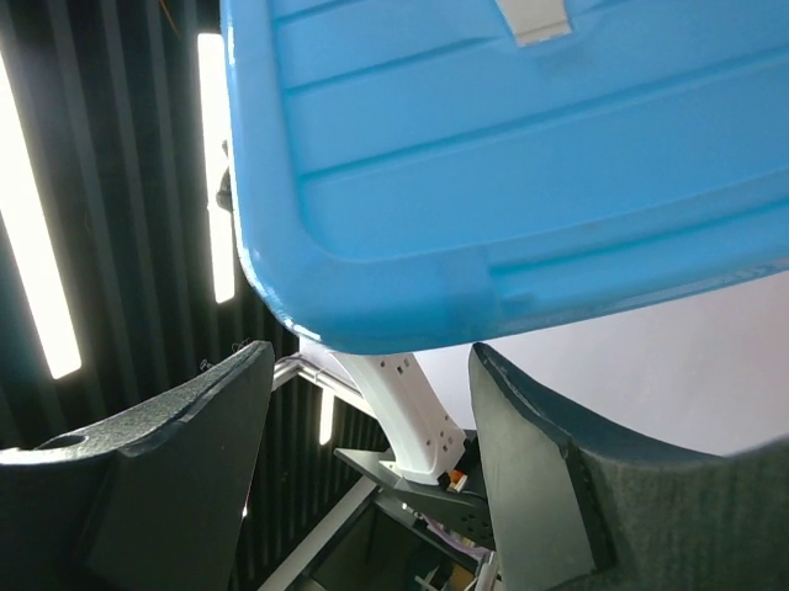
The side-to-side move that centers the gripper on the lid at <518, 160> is 42 mm to the right.
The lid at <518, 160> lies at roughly 135 mm from the camera.
